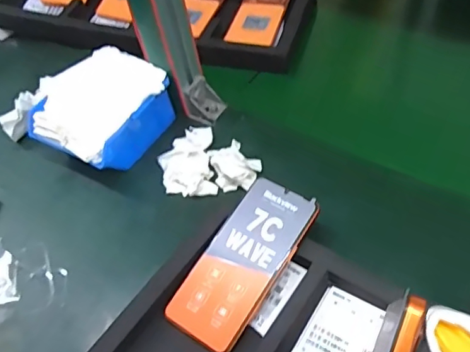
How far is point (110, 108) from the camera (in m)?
0.553
